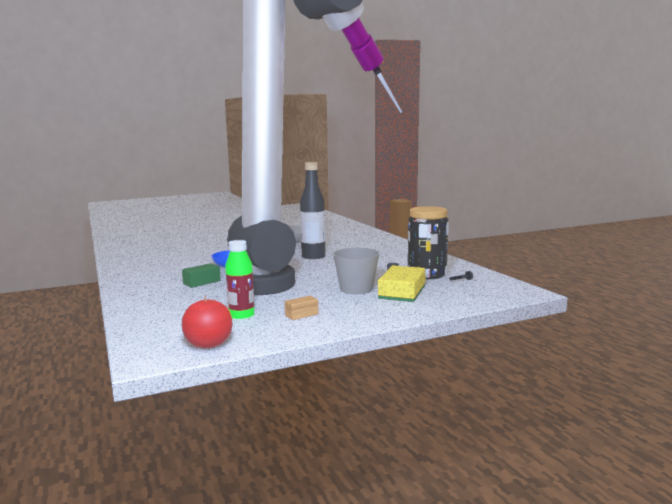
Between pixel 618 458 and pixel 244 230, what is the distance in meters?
1.324

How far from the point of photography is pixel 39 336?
2.589 m

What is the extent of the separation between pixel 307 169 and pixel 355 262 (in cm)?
35.2

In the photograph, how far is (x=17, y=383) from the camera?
6.974 ft

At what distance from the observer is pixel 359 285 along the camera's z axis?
3.542 feet

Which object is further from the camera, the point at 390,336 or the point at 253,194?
the point at 253,194

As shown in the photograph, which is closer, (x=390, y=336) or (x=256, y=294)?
(x=390, y=336)

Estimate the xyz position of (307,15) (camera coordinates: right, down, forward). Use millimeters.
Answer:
(-57, -469, 1103)

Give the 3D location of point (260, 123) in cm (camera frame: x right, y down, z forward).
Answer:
(-14.3, -24.2, 104.1)

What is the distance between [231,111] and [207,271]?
136.8 cm

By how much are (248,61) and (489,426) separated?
4.558ft

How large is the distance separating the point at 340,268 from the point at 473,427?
1.019 metres

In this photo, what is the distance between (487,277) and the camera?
3.898 ft

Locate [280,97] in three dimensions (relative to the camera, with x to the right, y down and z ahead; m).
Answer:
(-0.106, -0.294, 1.054)

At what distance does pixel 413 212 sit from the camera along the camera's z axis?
1161 millimetres

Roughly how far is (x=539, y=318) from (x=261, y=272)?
2.036 metres

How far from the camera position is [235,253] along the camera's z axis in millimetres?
945

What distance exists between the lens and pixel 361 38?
112.3 centimetres

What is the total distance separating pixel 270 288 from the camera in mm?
1086

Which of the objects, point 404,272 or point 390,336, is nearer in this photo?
point 390,336

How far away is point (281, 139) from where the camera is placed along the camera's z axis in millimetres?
1080
